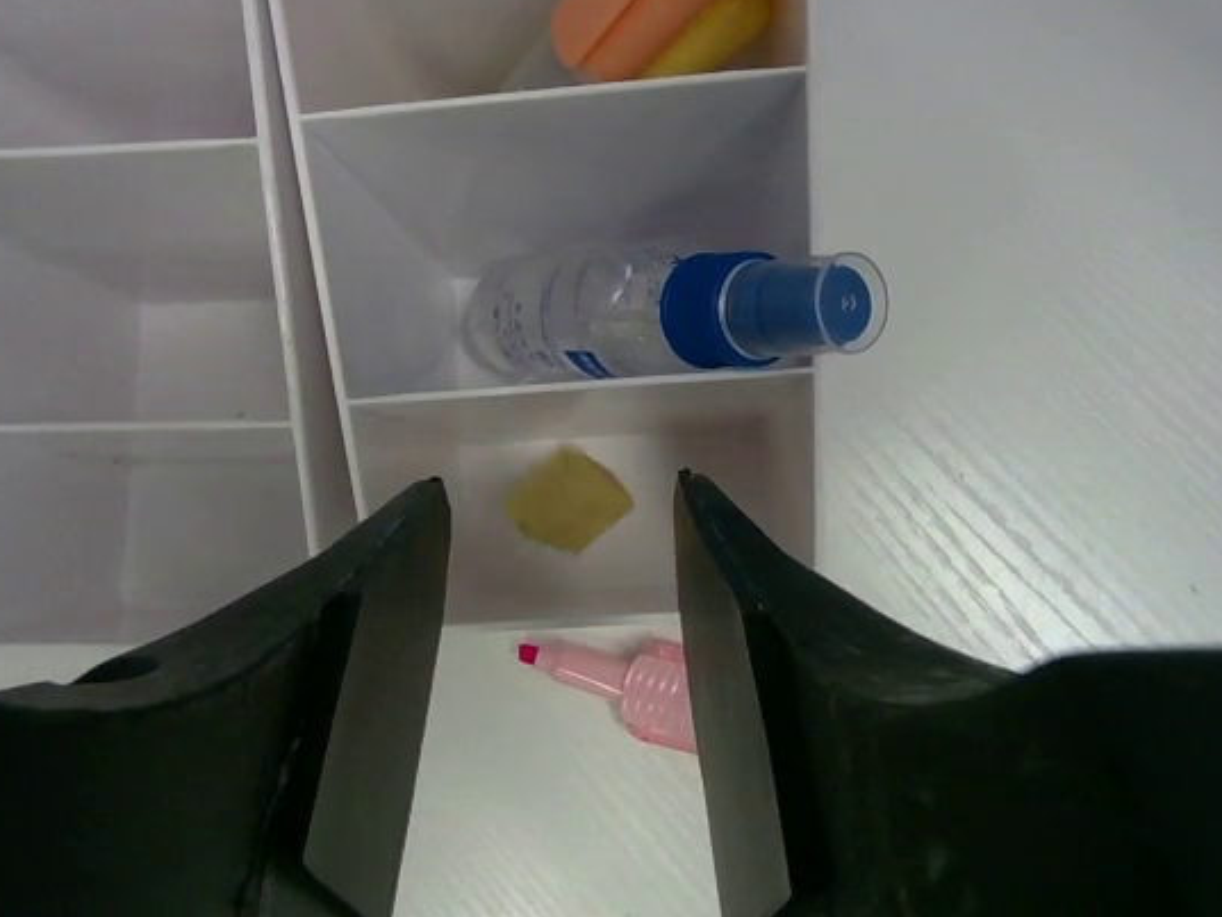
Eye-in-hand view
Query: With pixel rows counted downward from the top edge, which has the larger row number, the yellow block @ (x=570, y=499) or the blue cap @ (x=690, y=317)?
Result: the yellow block
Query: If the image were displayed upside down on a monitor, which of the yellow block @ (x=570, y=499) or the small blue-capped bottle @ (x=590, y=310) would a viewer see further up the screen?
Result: the yellow block
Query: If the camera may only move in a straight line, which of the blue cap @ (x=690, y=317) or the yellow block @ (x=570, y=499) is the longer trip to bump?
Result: the yellow block
